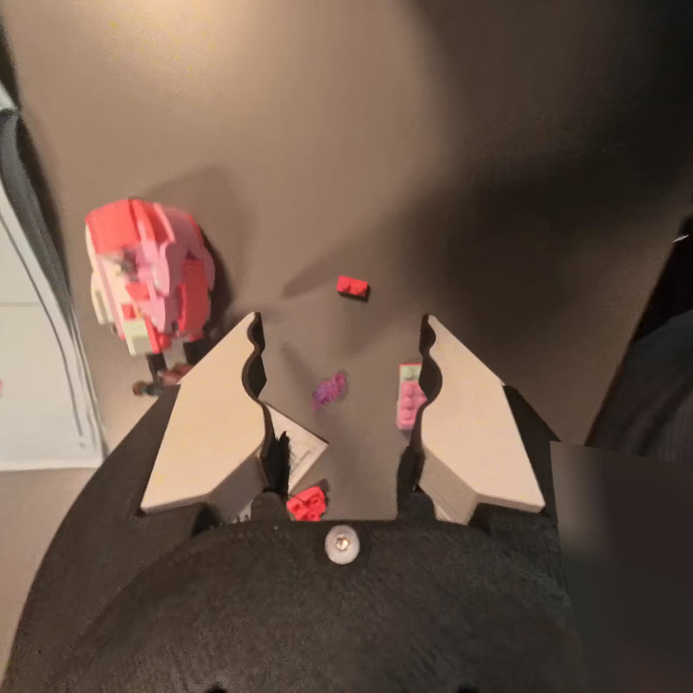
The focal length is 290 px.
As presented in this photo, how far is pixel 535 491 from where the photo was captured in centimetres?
6.3

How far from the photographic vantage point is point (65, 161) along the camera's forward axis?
0.144 meters

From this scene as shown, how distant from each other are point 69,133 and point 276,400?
0.169m

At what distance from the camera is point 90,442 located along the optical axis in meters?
0.180

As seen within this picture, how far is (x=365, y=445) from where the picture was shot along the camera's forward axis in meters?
0.188

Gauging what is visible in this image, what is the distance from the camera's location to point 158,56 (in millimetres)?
134

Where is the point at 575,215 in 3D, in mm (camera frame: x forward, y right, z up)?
(156, 123, 70)

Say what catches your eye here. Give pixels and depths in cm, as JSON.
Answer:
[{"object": "brick-built model", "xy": [150, 277], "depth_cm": 13.1}, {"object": "white paper slip", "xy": [300, 446], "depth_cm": 18.5}, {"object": "desk", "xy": [300, 150], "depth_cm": 14.6}, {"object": "pink studded plate", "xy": [408, 401], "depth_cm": 16.7}, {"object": "small red brick", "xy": [352, 287], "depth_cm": 16.0}]

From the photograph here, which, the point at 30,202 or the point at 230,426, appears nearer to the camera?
the point at 230,426

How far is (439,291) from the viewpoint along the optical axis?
0.165m

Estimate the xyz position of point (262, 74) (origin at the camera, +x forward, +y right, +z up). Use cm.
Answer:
(13.7, -3.9, 12.8)

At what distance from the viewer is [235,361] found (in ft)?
0.327

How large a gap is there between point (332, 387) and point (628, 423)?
0.803ft

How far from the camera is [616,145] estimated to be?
0.148m

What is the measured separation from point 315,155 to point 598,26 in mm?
143

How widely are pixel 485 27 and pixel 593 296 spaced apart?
146 millimetres

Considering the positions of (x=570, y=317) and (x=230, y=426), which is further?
(x=570, y=317)

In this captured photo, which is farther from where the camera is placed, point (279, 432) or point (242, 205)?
point (279, 432)
